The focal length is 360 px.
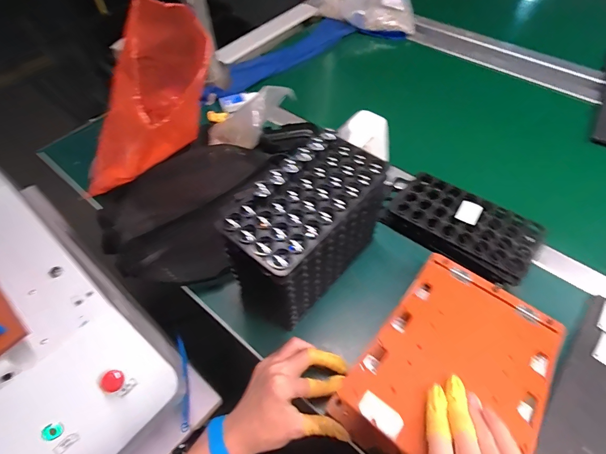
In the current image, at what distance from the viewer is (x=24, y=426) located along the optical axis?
0.457 m

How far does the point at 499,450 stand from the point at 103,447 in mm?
505

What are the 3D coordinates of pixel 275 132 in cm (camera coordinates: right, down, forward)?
(-5.0, -17.2, 64.8)

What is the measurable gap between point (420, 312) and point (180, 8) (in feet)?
1.673

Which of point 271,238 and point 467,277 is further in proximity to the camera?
point 467,277

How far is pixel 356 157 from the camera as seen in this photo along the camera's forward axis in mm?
435

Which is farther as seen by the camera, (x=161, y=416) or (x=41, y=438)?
(x=161, y=416)

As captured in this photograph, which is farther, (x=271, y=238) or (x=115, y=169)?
(x=115, y=169)

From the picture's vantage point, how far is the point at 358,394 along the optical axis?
325mm

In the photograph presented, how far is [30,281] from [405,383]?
1.796ft

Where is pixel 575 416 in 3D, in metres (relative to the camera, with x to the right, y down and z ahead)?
(0.317, 0.221, 0.413)

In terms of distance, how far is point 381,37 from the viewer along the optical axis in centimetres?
89.7

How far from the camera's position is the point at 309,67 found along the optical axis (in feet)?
2.912

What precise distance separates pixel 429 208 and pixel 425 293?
154 mm

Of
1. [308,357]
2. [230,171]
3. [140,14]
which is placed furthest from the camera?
[230,171]

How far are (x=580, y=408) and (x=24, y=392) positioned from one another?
0.688m

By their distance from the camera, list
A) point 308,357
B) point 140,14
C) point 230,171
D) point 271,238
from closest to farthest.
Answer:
point 271,238 < point 308,357 < point 140,14 < point 230,171

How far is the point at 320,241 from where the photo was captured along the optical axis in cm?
36.7

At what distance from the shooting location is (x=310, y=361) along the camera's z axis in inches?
15.99

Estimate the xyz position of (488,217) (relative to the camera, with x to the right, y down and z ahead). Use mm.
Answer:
(267, -13, 511)

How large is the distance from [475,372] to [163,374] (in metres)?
0.441

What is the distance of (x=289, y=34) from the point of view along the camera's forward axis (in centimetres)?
94.0

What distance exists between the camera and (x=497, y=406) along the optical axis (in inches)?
13.26
